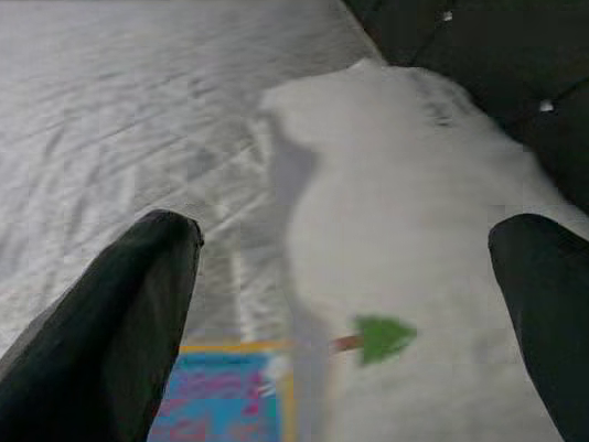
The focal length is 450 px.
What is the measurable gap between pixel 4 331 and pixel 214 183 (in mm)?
316

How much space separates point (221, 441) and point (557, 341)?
394 millimetres

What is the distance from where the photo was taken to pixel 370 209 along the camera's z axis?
1.336ft

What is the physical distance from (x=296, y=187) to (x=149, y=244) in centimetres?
40.3

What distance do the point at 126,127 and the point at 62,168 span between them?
136 millimetres

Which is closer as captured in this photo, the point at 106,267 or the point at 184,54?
the point at 106,267

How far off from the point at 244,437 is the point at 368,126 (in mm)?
333

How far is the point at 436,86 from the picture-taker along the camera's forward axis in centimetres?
56.3

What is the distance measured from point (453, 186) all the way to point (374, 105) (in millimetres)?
163

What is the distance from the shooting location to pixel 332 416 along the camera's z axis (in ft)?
1.054

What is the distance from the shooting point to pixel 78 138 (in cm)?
75.8

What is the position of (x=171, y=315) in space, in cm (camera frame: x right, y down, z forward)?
(-2.3, 1.8, 8.8)

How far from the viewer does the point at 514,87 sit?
0.572m

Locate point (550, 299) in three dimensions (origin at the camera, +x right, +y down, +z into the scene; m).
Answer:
(0.046, 0.014, 0.080)

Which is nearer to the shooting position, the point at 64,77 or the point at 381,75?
the point at 381,75

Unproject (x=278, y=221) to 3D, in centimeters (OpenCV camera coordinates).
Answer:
(-1.7, 0.0, 50.6)

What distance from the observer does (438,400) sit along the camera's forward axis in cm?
30.8

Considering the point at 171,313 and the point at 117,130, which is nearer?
the point at 171,313

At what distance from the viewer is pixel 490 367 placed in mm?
310

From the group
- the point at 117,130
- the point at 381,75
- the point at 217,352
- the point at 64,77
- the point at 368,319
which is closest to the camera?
the point at 368,319

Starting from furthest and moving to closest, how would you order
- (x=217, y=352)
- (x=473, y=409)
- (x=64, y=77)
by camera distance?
1. (x=64, y=77)
2. (x=217, y=352)
3. (x=473, y=409)

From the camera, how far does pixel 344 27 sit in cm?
114.1

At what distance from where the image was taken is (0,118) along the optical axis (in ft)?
2.616
